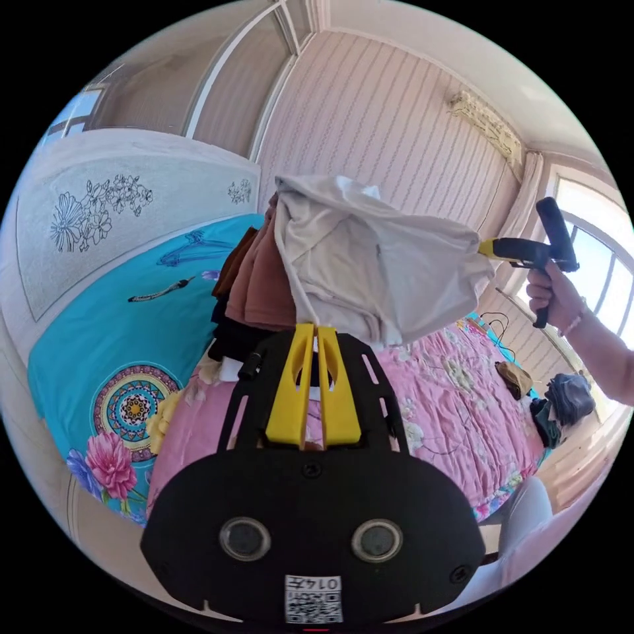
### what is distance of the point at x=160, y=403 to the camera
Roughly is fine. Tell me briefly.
The point at x=160, y=403 appears at a camera distance of 26 cm.

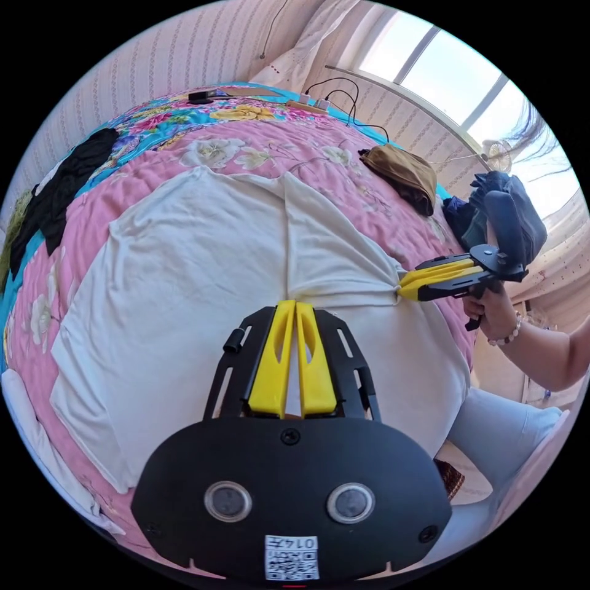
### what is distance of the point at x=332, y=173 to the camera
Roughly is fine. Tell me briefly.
The point at x=332, y=173 appears at a camera distance of 31 cm.

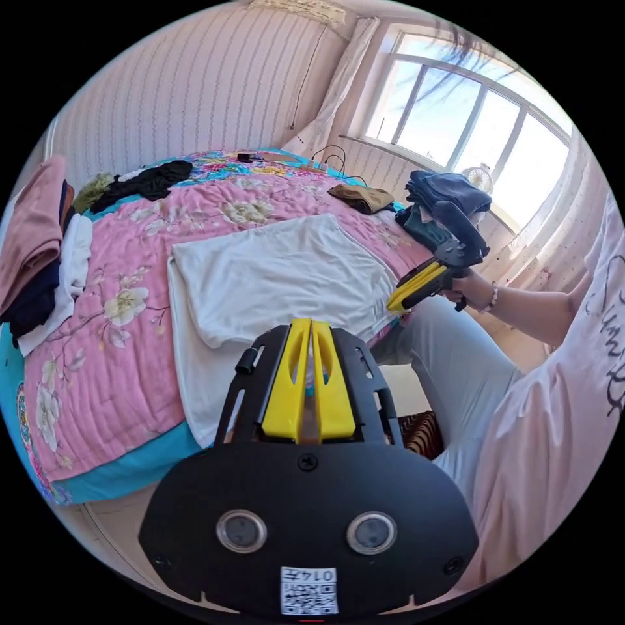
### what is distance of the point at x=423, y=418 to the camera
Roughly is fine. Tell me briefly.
The point at x=423, y=418 appears at a camera distance of 36 cm.

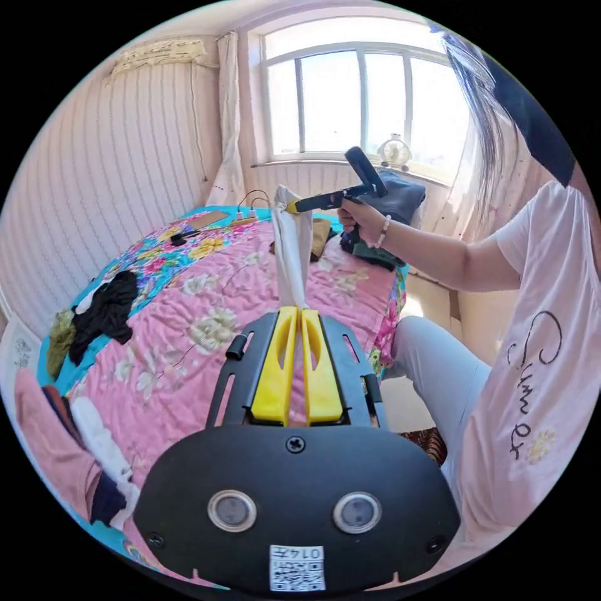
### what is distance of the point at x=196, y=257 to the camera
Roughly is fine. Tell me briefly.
The point at x=196, y=257 appears at a camera distance of 89 cm.

